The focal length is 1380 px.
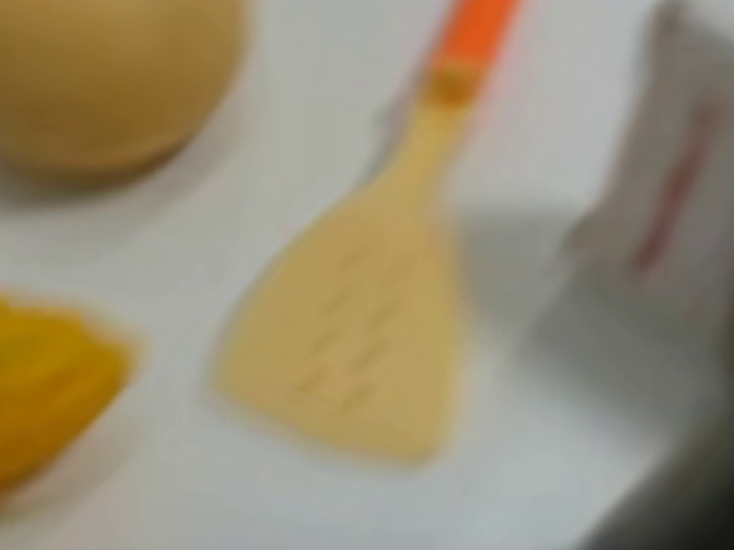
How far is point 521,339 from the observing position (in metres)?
0.290

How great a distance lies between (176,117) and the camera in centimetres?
29.2

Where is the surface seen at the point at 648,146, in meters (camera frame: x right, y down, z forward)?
(0.054, -0.024, 0.273)

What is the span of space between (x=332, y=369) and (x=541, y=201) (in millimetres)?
72

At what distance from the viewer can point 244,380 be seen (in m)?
0.274

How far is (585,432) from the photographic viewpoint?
0.277 meters

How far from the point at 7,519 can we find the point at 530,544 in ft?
0.317

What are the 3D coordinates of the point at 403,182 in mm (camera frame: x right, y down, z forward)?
(8, -20, 312)

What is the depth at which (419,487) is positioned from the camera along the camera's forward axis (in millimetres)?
263

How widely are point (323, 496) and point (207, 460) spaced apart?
2.3cm

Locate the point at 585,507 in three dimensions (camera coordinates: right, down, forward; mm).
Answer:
(42, 44, 264)

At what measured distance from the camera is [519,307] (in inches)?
11.62

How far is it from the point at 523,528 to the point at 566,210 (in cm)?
8.5

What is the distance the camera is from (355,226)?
301 mm

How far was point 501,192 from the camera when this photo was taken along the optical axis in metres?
0.317

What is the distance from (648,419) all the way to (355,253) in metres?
0.070

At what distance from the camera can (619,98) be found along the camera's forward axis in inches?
13.52
